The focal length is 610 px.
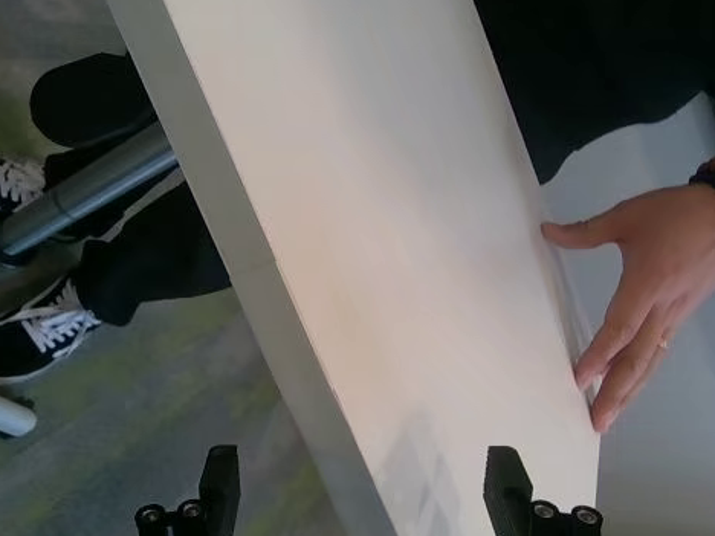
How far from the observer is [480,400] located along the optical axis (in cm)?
24.4

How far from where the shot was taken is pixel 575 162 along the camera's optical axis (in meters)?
1.27

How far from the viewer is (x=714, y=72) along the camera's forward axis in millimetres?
495

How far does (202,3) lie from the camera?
0.15 m

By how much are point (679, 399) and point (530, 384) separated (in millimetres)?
1198

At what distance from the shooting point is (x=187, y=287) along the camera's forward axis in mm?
808

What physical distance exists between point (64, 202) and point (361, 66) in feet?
0.91

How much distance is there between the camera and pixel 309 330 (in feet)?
0.50

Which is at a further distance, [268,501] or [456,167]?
[268,501]

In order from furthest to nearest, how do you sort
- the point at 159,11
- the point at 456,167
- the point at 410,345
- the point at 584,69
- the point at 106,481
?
1. the point at 106,481
2. the point at 584,69
3. the point at 456,167
4. the point at 410,345
5. the point at 159,11

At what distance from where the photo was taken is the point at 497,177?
38.3 centimetres

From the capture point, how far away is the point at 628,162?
1.23 m

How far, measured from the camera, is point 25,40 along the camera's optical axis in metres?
1.07

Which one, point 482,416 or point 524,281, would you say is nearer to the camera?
point 482,416

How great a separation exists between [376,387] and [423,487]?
3.6 centimetres

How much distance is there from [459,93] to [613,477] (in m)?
1.35

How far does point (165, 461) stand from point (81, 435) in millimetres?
174

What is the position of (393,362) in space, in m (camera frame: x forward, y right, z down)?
(0.187, 0.011, 0.030)

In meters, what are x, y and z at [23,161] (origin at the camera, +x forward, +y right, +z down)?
(0.985, -0.560, -0.180)

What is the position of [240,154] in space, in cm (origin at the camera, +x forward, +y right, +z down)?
(14.8, -2.9, -2.7)

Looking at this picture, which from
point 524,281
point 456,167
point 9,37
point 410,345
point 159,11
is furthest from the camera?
point 9,37

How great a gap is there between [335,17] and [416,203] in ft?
0.25

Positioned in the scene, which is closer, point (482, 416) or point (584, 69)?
point (482, 416)
